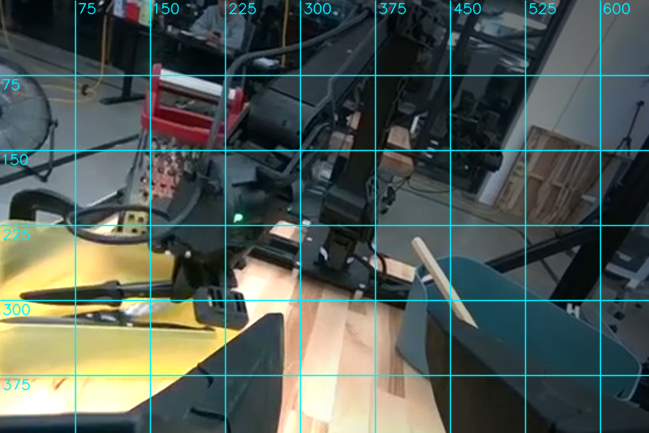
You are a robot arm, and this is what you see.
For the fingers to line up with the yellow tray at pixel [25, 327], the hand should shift 261 mm to the left.
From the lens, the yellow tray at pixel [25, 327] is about 379 mm away.
